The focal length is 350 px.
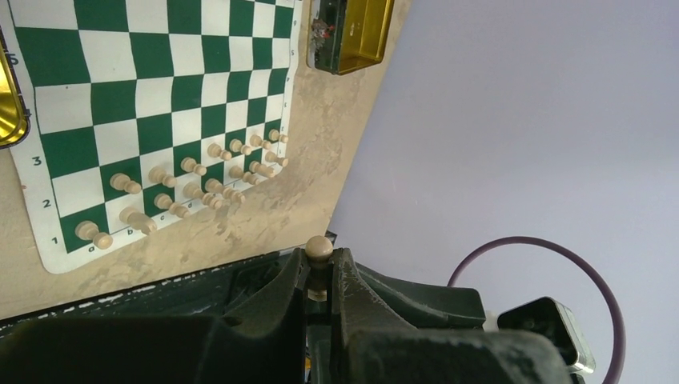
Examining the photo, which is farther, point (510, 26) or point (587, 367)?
point (510, 26)

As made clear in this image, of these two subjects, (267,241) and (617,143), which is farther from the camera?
(617,143)

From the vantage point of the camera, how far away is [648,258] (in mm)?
673

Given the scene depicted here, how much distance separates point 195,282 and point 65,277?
6.98 inches

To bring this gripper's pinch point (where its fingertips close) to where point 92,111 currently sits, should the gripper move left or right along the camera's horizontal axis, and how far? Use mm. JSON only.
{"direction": "left", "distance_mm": 196}

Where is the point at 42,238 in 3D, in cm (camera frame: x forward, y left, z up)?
(27.9, 24.8, -3.5)

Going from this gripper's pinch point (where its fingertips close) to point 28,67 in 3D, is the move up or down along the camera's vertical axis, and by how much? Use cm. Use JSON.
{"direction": "up", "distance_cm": 11.1}

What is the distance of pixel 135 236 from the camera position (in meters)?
0.359

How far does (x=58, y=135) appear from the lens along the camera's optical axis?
26.1 centimetres

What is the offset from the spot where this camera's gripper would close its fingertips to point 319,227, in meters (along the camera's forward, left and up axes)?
(0.665, 0.051, -0.051)

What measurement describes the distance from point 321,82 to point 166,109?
0.962ft

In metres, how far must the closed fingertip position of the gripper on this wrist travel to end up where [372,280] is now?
0.034

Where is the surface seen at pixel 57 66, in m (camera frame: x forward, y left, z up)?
(0.243, 0.205, 0.092)

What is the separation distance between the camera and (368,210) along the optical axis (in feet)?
2.873

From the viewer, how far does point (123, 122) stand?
302 mm

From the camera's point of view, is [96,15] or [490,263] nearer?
[96,15]

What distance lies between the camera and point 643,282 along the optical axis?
676mm

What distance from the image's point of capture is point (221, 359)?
3.6 centimetres

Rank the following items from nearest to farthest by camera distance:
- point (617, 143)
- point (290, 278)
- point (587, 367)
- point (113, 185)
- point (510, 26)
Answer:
point (290, 278)
point (587, 367)
point (113, 185)
point (617, 143)
point (510, 26)

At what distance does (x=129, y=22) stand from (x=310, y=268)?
0.281 metres

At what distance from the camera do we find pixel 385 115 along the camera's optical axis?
0.861m

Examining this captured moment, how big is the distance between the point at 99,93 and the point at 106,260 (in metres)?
0.167

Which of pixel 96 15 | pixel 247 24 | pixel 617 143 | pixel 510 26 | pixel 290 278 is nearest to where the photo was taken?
pixel 290 278

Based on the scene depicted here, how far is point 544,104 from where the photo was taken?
2.421 ft

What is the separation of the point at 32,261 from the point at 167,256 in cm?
14.1

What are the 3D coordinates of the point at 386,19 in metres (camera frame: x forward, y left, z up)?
(0.586, -0.071, 0.301)

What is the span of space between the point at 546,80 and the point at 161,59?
748mm
